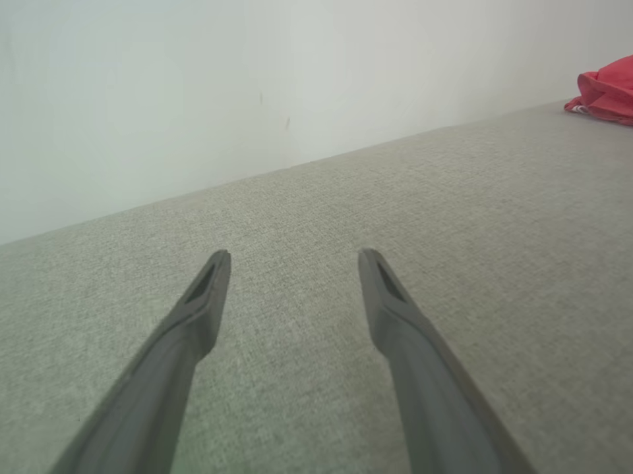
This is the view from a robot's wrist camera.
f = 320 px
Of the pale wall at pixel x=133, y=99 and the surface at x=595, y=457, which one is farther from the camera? The pale wall at pixel x=133, y=99, it's more distant.
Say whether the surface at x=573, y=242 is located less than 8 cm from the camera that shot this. No.
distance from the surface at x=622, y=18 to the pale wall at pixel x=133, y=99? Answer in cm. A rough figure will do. My estimate is 100 cm.
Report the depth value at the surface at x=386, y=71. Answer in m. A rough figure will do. Estimated at 0.49 m.
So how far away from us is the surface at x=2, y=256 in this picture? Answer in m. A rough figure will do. I'd say 0.18 m.
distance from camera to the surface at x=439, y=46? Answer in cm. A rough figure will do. That's 52 cm.
